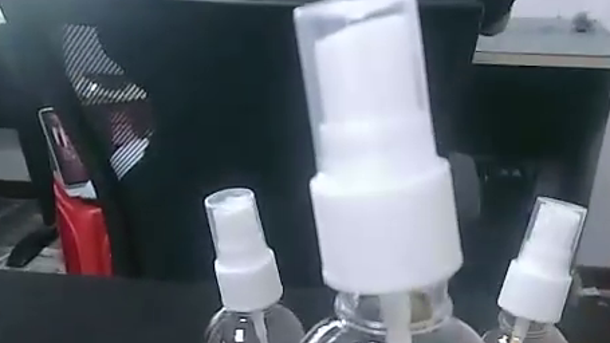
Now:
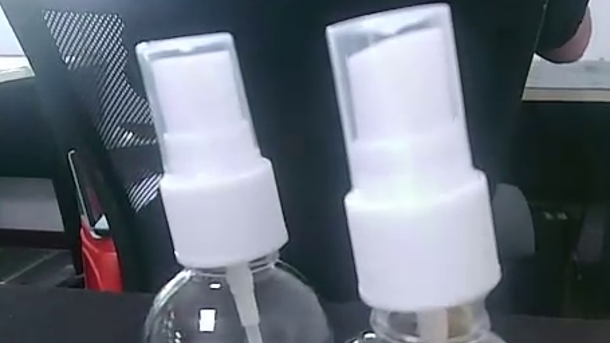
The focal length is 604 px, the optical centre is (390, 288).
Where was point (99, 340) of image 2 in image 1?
[115, 311]
